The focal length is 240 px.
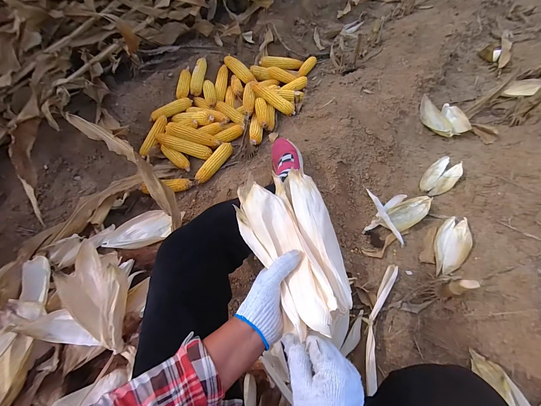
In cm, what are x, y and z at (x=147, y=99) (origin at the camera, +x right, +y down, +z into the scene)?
(-51.9, -43.7, 102.3)

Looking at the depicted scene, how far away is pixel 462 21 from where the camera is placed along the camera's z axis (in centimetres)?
132.7

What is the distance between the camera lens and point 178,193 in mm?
913

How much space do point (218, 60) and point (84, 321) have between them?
1.187 m

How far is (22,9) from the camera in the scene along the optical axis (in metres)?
0.770

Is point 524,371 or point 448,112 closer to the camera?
point 524,371

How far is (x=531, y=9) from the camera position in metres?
1.493

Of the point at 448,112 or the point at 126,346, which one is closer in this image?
the point at 126,346

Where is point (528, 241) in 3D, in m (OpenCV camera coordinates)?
(0.792, 0.118, 0.745)

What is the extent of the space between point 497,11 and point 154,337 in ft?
7.835

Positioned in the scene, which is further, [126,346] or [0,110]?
[0,110]

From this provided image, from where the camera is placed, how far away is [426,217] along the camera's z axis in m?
0.859

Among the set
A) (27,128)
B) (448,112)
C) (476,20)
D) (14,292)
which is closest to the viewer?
(14,292)

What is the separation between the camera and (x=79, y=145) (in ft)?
2.997

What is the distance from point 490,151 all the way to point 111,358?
1445 millimetres

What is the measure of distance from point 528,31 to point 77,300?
2395 mm

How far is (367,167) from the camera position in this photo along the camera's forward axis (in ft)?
2.967

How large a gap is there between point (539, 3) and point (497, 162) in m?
1.491

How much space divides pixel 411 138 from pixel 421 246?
509mm

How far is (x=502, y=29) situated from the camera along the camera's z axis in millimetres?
1436

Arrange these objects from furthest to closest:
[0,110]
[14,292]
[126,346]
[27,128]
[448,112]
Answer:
[448,112] → [0,110] → [27,128] → [14,292] → [126,346]

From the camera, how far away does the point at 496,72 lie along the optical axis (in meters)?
1.234

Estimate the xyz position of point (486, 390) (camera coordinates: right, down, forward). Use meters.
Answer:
(0.285, 0.248, 0.321)
